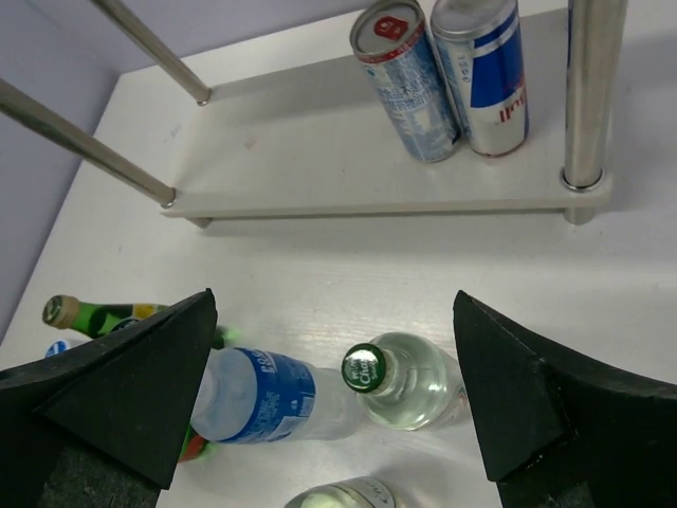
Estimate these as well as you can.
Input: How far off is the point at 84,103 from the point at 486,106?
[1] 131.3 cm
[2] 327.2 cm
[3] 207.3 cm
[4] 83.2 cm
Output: 4
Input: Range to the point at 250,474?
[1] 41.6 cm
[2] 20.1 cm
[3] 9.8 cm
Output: 1
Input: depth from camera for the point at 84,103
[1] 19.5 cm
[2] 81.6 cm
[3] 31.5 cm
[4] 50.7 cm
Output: 2
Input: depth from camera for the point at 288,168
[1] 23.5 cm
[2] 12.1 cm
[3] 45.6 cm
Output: 3
